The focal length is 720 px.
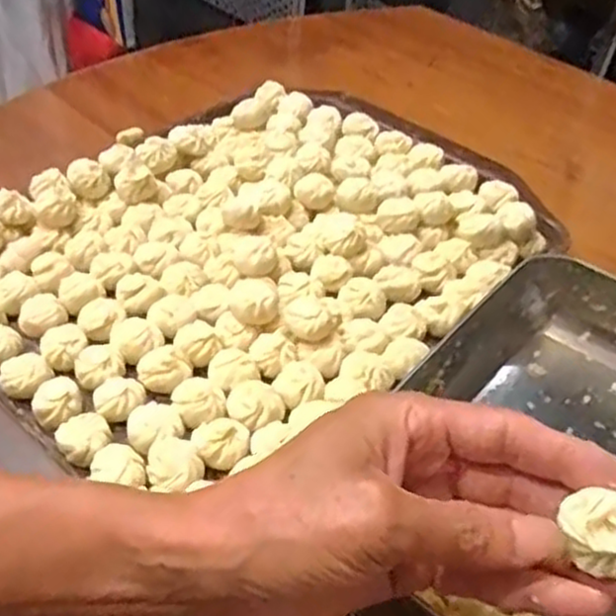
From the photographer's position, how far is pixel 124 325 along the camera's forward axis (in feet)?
1.379

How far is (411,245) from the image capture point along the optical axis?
0.497m

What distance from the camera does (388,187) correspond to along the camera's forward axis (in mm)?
528

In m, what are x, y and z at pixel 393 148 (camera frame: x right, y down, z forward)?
(0.063, -0.120, 0.566)

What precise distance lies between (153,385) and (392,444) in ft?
0.583

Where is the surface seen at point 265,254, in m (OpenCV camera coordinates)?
(-0.027, -0.033, 0.452)

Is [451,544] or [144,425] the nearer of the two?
[451,544]

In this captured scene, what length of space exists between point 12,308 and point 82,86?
300mm

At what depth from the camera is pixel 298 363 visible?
405mm

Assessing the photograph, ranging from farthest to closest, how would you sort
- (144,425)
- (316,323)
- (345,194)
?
(345,194)
(316,323)
(144,425)

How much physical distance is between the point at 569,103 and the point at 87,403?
559 mm

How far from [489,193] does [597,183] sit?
13.8 centimetres

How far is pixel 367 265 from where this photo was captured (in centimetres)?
48.4

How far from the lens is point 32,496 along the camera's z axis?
26.1 cm

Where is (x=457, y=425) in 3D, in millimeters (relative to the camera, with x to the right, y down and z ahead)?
(53, 42, 263)

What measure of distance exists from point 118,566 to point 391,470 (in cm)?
10.3

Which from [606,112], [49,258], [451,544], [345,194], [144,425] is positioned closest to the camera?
[451,544]

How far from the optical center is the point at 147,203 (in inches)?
19.81

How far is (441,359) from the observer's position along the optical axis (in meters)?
0.406

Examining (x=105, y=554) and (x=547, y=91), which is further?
(x=547, y=91)

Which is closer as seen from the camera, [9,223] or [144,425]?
[144,425]

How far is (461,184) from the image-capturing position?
1.775ft

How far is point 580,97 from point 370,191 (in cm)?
32.0
